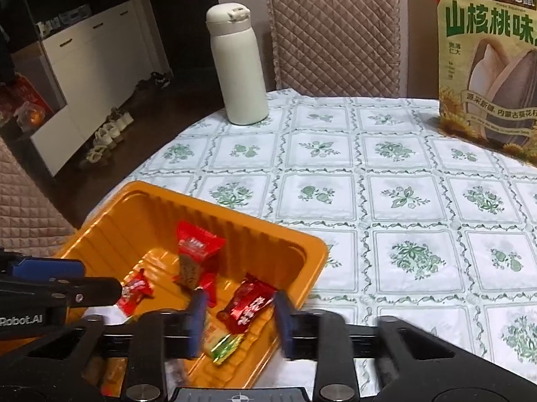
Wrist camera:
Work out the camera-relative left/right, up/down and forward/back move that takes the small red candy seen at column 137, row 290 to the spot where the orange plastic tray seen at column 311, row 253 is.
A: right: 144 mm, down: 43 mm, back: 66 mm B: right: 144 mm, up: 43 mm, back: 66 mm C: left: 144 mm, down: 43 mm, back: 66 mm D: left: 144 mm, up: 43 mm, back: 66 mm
B
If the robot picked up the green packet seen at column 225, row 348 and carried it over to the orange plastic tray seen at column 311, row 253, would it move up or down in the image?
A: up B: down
A
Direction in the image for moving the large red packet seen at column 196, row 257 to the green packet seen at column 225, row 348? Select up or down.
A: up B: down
B
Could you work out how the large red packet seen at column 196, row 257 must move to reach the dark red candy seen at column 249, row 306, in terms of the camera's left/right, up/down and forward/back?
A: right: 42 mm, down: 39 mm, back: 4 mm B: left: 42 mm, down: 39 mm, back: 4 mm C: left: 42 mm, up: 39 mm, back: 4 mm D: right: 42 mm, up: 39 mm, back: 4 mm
A
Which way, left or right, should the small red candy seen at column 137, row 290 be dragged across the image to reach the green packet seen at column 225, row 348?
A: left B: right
B
